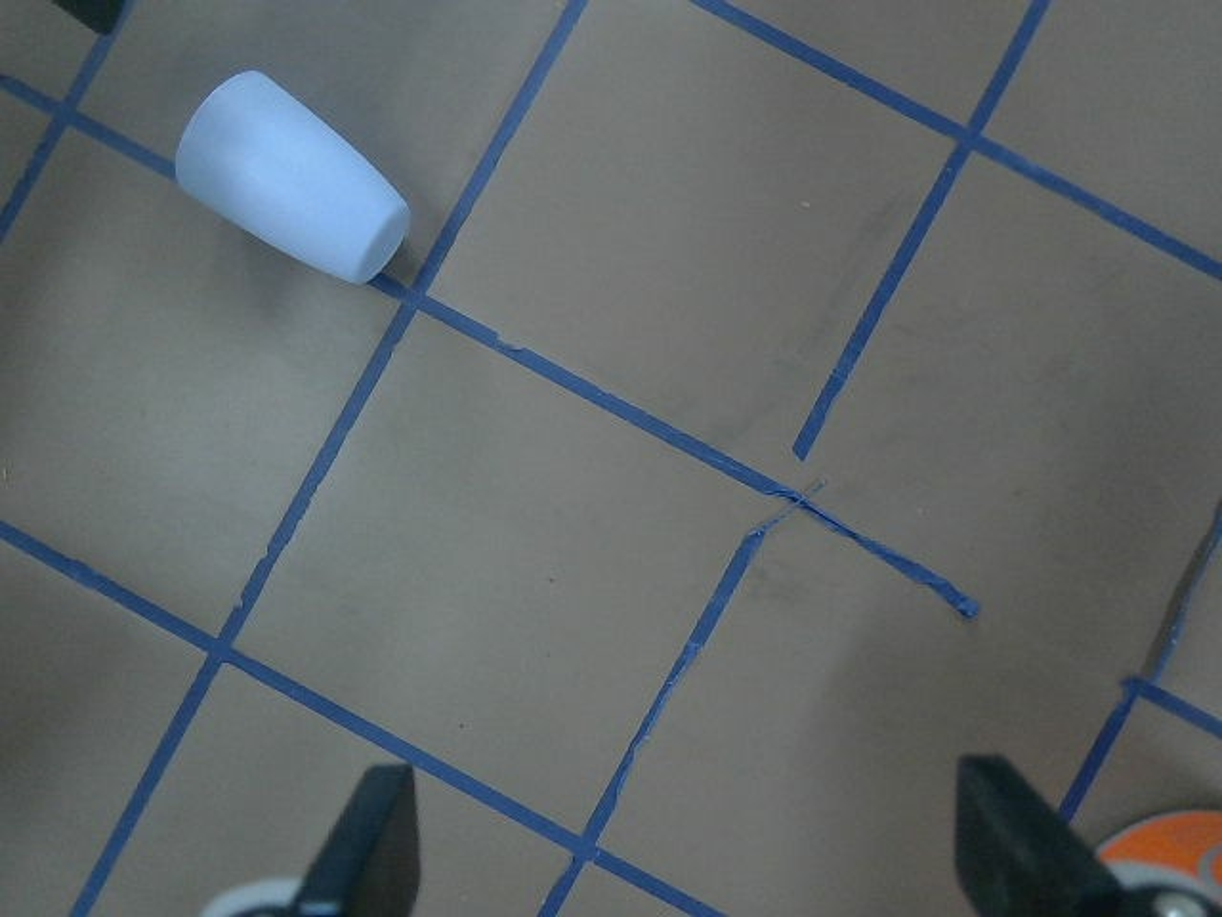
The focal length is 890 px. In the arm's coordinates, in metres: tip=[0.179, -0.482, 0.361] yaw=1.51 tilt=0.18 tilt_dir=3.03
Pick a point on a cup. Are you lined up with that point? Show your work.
Cup: pixel (260, 157)
Where the gripper would land: (638, 607)
Offset right in the picture ≈ -0.191 m
Offset up in the picture ≈ 0.243 m
Picture right, in the arm's axes = (cos(yaw), sin(yaw)) = (cos(1.51), sin(1.51)) = (0.061, 0.998)
Picture up, in the arm's axes = (-sin(yaw), cos(yaw)) = (-0.998, 0.061)
Move = offset right * picture right + offset up * picture up = -0.191 * (0.061, 0.998) + 0.243 * (-0.998, 0.061) = (-0.254, -0.176) m
New position = tip + move = (0.179, -0.482) + (-0.254, -0.176) = (-0.075, -0.658) m
Distance to move = sqrt((-0.254)^2 + (-0.176)^2) = 0.309 m
Lined up (within 0.02 m)? 0.309 >= 0.02, so no
